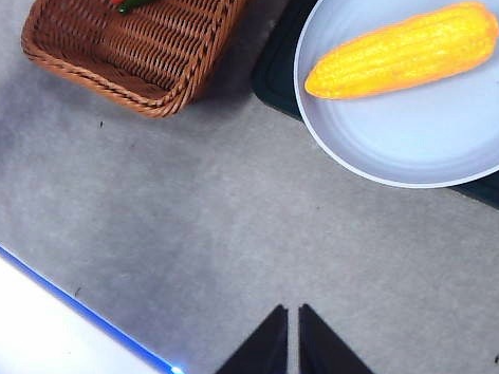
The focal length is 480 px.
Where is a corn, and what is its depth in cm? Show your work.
Pixel: (426, 48)
Endpoints: (392, 24), (411, 85)
Apparent span = √((411 - 392)² + (85 - 24)²) = 64 px
Physical span ≈ 4.4 cm
Distance = focal length · physical span / apparent span = 480 · 4.4 / 64 = 33.0 cm
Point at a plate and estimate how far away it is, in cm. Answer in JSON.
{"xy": [447, 132], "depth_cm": 34.9}
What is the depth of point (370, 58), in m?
0.336
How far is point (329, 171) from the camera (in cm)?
37.9
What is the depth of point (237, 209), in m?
0.397
